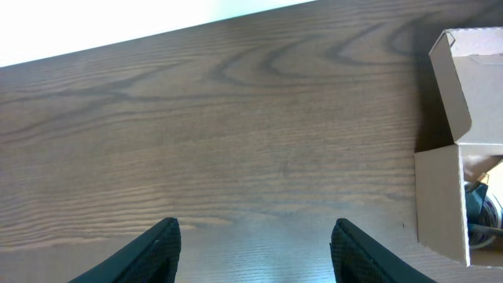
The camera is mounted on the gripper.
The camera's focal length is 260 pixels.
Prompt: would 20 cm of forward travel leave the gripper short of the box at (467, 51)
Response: yes

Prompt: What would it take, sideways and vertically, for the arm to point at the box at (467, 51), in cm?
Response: To line the gripper up with the box at (467, 51), it should move 27.8 cm to the right and 3.3 cm up.

